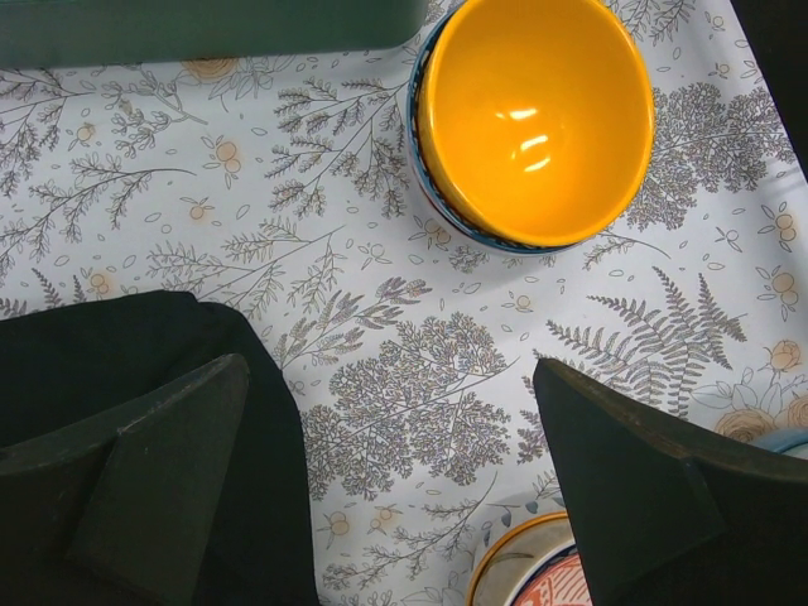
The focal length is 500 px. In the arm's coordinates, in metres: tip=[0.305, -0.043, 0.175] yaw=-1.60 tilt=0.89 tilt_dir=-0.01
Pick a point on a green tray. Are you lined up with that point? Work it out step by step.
Green tray: at (43, 32)
Going straight down, the gripper lands at: (399, 340)
Offset right in the picture ≈ -0.189 m
Offset up in the picture ≈ 0.167 m
Picture right, in the arm's axes = (cos(yaw), sin(yaw)) = (cos(-1.60), sin(-1.60)) = (-0.029, -1.000)
Picture up, in the arm's axes = (-sin(yaw), cos(yaw)) = (1.000, -0.029)
Move = offset right * picture right + offset up * picture up = -0.189 * (-0.029, -1.000) + 0.167 * (1.000, -0.029) = (0.172, 0.184) m
Target = tip + move = (0.305, -0.043) + (0.172, 0.184) = (0.477, 0.141) m
Distance to move = sqrt(0.172^2 + 0.184^2) = 0.252 m
Lined up (within 0.02 m)? 0.252 >= 0.02, so no
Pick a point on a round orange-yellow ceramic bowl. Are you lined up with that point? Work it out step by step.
Round orange-yellow ceramic bowl: at (537, 104)
Going straight down, the gripper lands at: (399, 340)
Offset right in the picture ≈ 0.069 m
Offset up in the picture ≈ 0.119 m
Picture right, in the arm's axes = (cos(yaw), sin(yaw)) = (cos(-1.60), sin(-1.60)) = (-0.029, -1.000)
Picture up, in the arm's axes = (-sin(yaw), cos(yaw)) = (1.000, -0.029)
Move = offset right * picture right + offset up * picture up = 0.069 * (-0.029, -1.000) + 0.119 * (1.000, -0.029) = (0.117, -0.072) m
Target = tip + move = (0.305, -0.043) + (0.117, -0.072) = (0.422, -0.115) m
Distance to move = sqrt(0.117^2 + (-0.072)^2) = 0.137 m
Lined up (within 0.02 m)? 0.137 >= 0.02, so no
